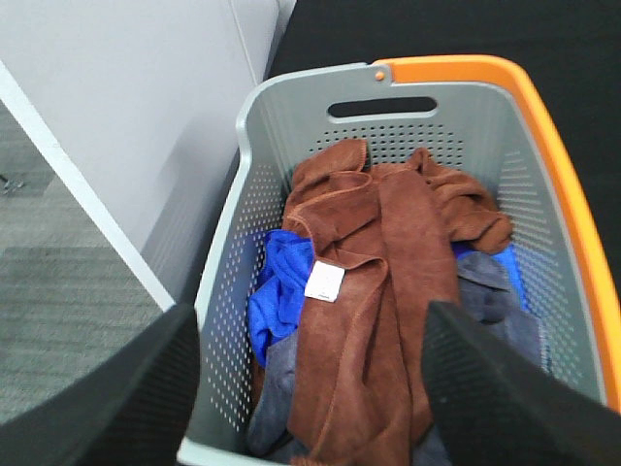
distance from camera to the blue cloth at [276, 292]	17.7 inches
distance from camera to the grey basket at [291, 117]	20.5 inches
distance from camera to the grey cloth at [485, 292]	16.8 inches
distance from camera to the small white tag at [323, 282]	15.9 inches
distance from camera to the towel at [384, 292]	15.7 inches
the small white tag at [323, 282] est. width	1.1 inches
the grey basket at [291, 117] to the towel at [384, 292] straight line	8.8 inches
